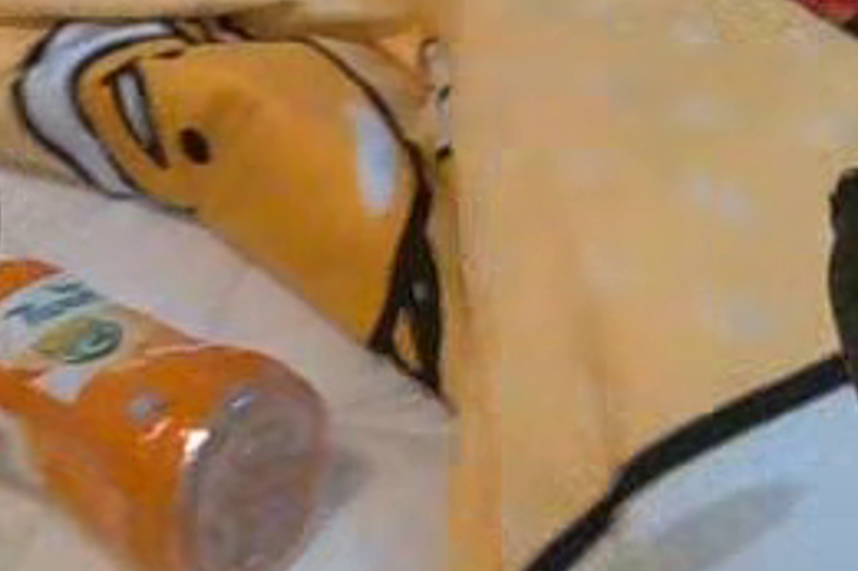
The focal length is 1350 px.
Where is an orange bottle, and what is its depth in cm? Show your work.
Pixel: (143, 420)
Endpoints: (96, 543), (184, 333)
Apparent span = √((184 − 96)² + (543 − 333)²) = 228 px
Real span ≈ 4.8 cm
Depth = focal length × real span ÷ apparent span = 1350 × 4.8 ÷ 228 = 28.4 cm
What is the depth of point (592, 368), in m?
0.278
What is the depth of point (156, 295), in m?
0.383
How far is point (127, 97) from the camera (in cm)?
41.6
